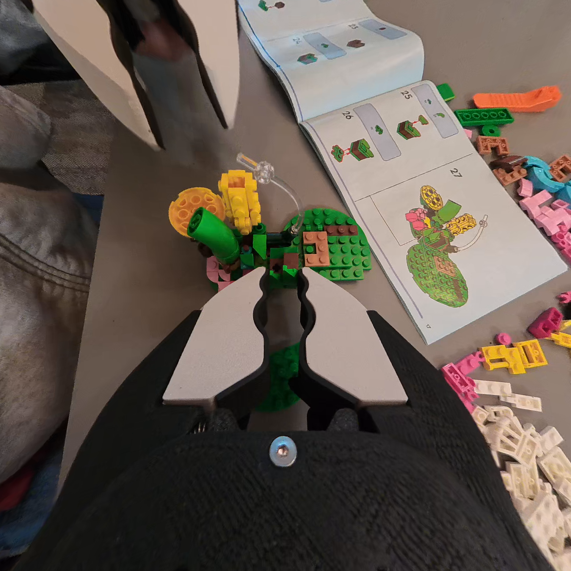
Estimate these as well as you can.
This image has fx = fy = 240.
Can you tell me whether the surface at (29, 431) or the surface at (374, 553) is closer to the camera?
A: the surface at (374, 553) B: the surface at (29, 431)
-> A
What's the z-distance of the surface at (88, 132) from the camera?
A: 1.64m B: 1.01m
-> B
Where along the depth axis is the surface at (222, 249), counting from the camera?
A: 0.13m B: 1.27m C: 0.59m D: 0.27m
-> A
Could you estimate how far the surface at (19, 23) is from the camera?
A: 0.17m B: 0.08m
-> A
